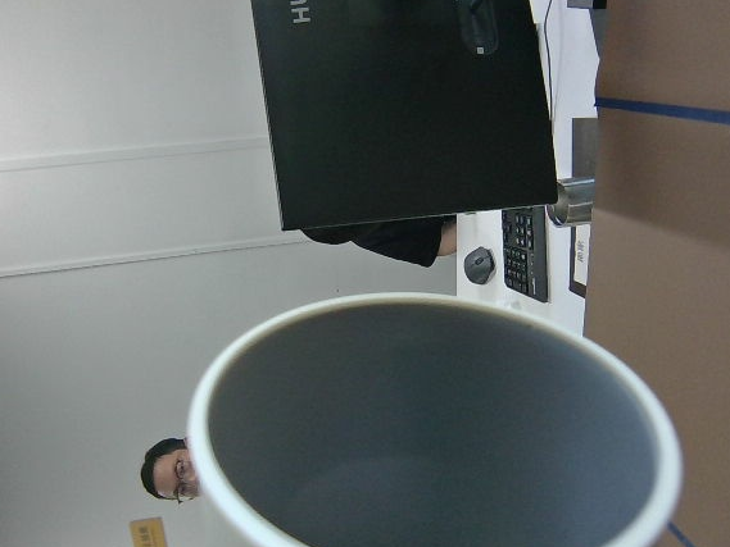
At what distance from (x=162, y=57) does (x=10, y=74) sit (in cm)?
58.2

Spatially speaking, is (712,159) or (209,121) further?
(209,121)

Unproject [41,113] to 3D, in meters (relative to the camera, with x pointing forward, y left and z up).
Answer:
(2.326, 1.286, 0.638)

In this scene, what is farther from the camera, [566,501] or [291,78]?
[291,78]

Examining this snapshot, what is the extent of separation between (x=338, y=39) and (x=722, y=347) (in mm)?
469

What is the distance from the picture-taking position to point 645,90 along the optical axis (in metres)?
0.56

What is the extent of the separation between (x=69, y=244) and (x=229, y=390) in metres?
2.62

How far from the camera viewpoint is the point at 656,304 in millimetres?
586

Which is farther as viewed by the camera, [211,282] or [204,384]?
[211,282]

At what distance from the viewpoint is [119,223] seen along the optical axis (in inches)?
96.94

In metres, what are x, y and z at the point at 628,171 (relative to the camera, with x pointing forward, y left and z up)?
(0.599, -0.263, 0.103)

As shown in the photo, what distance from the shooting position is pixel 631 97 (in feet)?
1.90

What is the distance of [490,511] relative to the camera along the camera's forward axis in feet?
0.48

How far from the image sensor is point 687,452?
571 mm

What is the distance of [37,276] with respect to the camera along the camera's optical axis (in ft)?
8.02

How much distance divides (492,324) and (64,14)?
103.89 inches

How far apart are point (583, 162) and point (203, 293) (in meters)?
2.08

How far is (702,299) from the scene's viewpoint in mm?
527

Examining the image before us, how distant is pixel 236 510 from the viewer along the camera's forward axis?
8.4 centimetres

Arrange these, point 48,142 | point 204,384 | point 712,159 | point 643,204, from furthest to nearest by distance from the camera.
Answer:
point 48,142 > point 643,204 > point 712,159 > point 204,384

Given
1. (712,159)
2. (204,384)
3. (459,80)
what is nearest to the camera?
(204,384)

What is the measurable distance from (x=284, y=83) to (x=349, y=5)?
0.379ft

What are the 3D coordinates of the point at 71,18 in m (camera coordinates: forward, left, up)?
(2.269, 1.140, 0.991)
